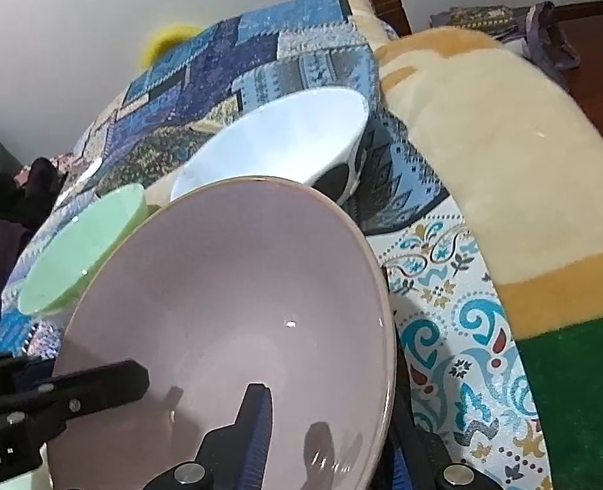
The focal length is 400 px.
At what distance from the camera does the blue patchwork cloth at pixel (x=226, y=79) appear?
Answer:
Somewhere near 0.554 m.
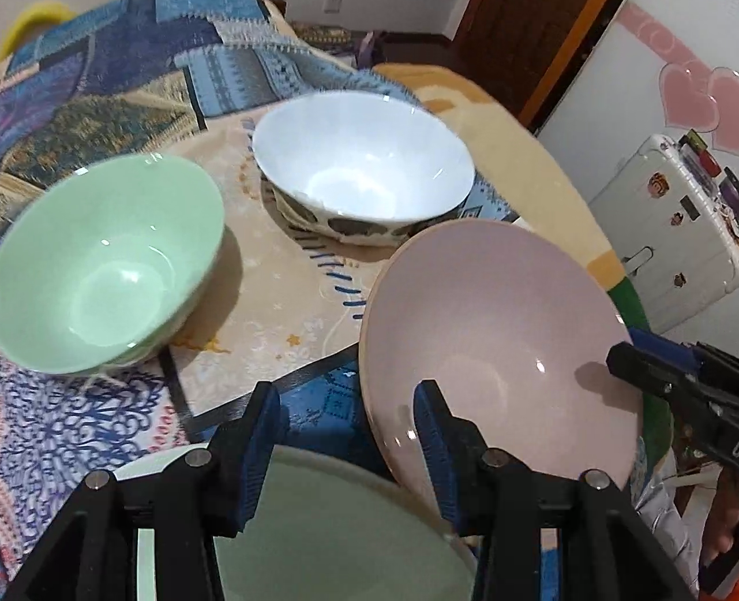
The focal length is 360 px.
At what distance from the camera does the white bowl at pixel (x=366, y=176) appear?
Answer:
Somewhere near 0.261 m.
